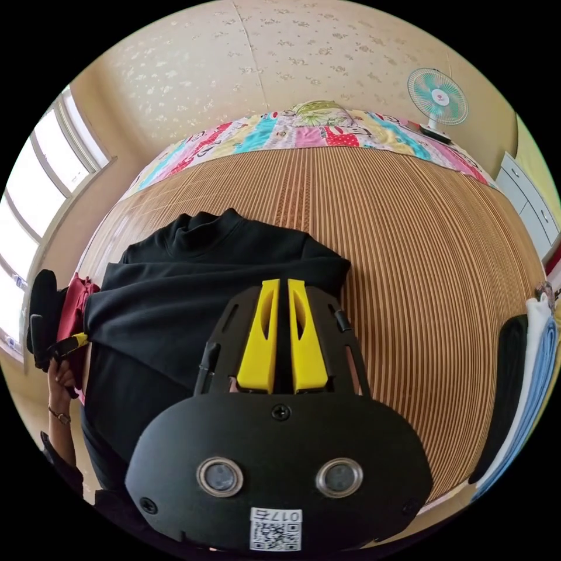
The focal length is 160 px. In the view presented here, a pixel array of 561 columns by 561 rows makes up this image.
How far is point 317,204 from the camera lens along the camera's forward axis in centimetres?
26.8

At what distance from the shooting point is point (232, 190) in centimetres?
34.0

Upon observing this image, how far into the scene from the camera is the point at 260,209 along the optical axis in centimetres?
29.0

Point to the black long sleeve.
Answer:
(193,292)

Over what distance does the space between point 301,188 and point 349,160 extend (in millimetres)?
186

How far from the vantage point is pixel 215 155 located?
48.4 cm

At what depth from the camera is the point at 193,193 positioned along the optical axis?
1.235 feet

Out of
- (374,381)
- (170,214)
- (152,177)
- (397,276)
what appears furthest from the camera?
(152,177)

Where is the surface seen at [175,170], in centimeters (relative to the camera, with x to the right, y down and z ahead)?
(-46.5, -51.4, 53.0)

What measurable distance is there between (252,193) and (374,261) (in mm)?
281

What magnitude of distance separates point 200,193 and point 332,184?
1.090 ft

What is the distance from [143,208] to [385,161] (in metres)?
0.807

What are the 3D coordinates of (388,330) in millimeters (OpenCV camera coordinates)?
(125, 51, 160)

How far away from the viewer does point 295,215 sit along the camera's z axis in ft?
0.867

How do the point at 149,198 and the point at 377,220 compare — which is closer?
the point at 377,220

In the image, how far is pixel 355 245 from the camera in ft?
0.715

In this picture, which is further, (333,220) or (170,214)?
(170,214)

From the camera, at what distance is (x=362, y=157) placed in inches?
13.02
